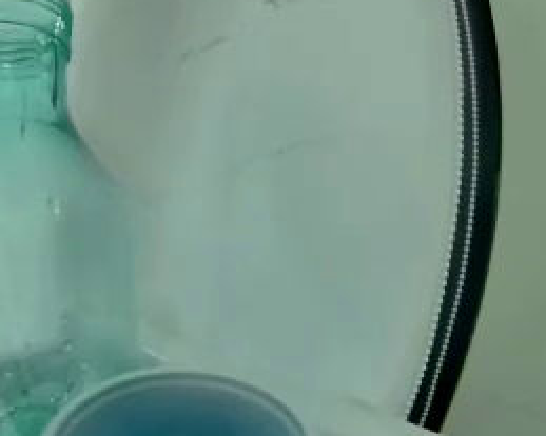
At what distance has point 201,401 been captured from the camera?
0.081 metres

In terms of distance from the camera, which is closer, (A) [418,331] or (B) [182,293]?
(A) [418,331]

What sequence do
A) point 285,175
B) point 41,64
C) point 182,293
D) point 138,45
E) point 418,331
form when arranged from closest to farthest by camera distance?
point 41,64
point 418,331
point 285,175
point 182,293
point 138,45

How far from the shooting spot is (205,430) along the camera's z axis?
0.080 metres

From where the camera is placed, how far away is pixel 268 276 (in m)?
0.164

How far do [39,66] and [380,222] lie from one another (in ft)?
0.496

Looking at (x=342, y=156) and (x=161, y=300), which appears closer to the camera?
(x=342, y=156)

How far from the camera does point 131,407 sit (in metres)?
0.075

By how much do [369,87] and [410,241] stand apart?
0.066 m

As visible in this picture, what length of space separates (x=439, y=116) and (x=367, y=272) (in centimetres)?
6.8

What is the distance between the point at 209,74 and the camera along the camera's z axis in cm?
19.6

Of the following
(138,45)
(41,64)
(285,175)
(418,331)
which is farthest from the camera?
(138,45)

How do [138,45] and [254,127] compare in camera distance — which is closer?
[254,127]

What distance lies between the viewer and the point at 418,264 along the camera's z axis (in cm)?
12.8

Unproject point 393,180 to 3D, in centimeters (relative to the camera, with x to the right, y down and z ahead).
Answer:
(4.8, -1.6, 13.5)

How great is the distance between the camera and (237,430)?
0.260ft

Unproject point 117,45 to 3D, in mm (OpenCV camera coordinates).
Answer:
(-127, -165, 265)

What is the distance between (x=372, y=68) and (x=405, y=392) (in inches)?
5.64

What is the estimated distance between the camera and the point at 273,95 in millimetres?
170

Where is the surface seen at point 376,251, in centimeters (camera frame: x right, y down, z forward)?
(4.3, 1.3, 13.6)

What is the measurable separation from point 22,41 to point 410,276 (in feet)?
0.587

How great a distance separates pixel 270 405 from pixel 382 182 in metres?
0.098

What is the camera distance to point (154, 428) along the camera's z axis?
77 millimetres
